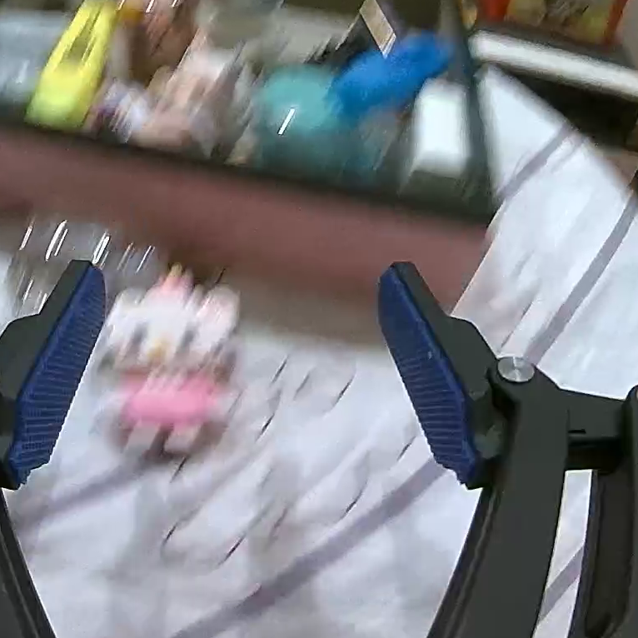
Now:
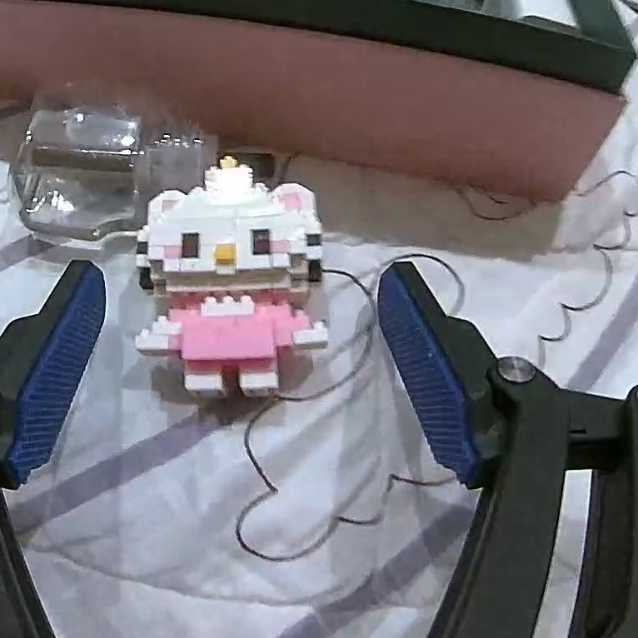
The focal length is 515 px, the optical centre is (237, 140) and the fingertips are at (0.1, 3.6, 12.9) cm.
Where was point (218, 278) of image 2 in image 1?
[159, 359]
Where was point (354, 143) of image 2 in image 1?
[274, 262]
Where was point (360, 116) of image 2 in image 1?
[276, 244]
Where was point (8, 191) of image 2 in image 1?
[6, 283]
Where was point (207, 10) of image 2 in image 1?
[159, 161]
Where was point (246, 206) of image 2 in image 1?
[179, 313]
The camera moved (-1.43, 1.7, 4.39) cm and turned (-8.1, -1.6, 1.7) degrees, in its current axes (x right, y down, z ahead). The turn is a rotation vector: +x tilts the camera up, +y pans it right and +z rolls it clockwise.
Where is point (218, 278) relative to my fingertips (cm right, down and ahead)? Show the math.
In image 1: (159, 359)
Lens distortion: too large to triangulate
Depth ≈ 10.4 cm
Right of the camera = (x - centre x) · depth / focal length = (218 - 237) · 10.4 / 515 = -0.4 cm
Down from the camera = (y - centre y) · depth / focal length = (278 - 140) · 10.4 / 515 = 2.8 cm
Offset = (right, down, depth) - fingertips = (-0.4, 2.8, 10.4) - (0.1, 3.6, 12.9) = (-0.5, -0.8, -2.5) cm
Between the fingers? maybe
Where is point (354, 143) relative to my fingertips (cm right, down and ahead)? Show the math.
In image 1: (274, 262)
Lens distortion: small
Without the rotation = (274, 262) rotated by (8.1, 1.6, -1.7) degrees = (290, 186)
Shift in x = 290 - 354 = -64 px
Pixels from centre = 290 - 237 = 53 px
Depth = (focal length · move right - pixels from centre · move ahead) / shift = (515 · (-1.43) - 53 · 4.39) / (-64) = (-736.45 - 232.67) / (-64) = -969.12 / (-64) = 15.1 cm
Right of the camera = (x - centre x) · depth / focal length = (354 - 237) · 15.1 / 515 = 3.4 cm
Down from the camera = (y - centre y) · depth / focal length = (143 - 140) · 15.1 / 515 = 0.1 cm
Offset = (right, down, depth) - fingertips = (3.4, 0.1, 15.1) - (0.1, 3.6, 12.9) = (3.3, -3.5, 2.2) cm
Between the fingers? no
